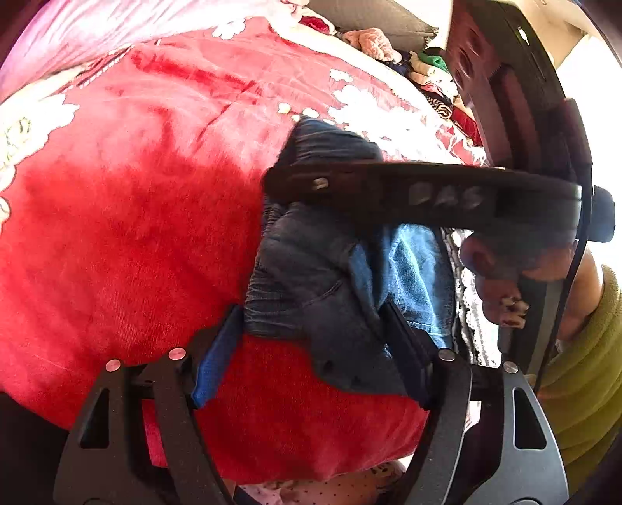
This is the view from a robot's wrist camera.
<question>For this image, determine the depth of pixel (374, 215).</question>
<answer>7.0 cm.</answer>
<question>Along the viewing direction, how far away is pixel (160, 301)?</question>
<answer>9.4 cm.</answer>
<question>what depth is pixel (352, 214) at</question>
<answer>10.1 cm.</answer>
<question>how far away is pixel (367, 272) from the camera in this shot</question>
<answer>10.0 cm.</answer>
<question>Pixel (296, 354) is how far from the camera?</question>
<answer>11.3 cm.</answer>
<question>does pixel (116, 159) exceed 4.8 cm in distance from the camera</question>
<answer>Yes.</answer>
